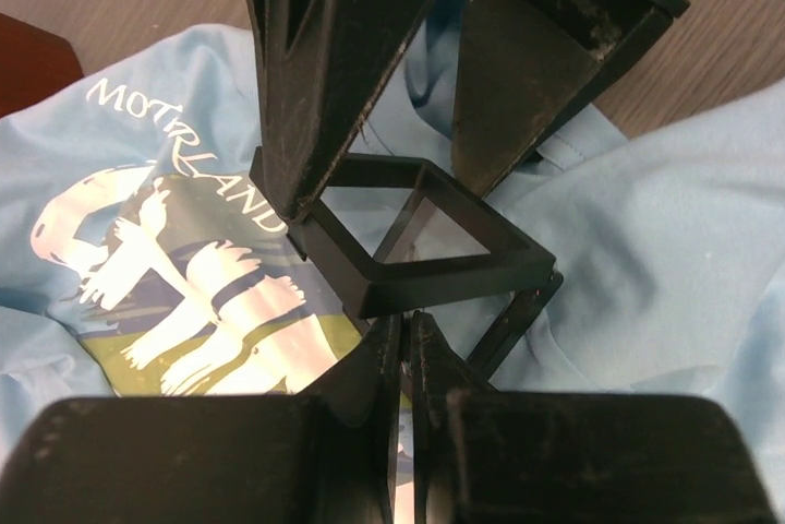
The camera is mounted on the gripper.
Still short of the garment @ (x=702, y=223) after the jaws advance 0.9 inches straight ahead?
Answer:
No.
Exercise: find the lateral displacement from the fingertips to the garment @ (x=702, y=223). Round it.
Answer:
3 inches to the right.
